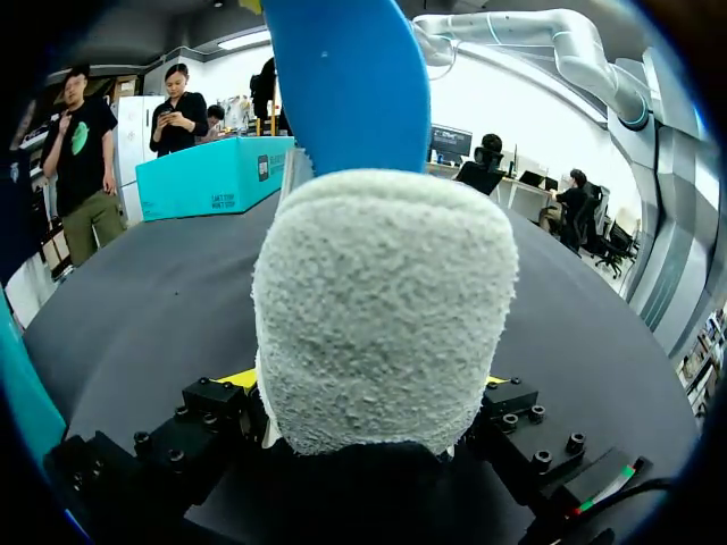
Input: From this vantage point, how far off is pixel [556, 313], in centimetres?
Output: 18.6 centimetres
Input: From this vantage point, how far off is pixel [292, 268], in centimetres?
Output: 4.7 centimetres
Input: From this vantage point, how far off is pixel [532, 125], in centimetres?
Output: 228.7 centimetres
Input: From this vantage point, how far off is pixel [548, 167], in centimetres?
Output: 252.8 centimetres
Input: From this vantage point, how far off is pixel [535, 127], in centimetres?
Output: 229.0 centimetres
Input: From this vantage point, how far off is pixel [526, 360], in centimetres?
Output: 14.0 centimetres
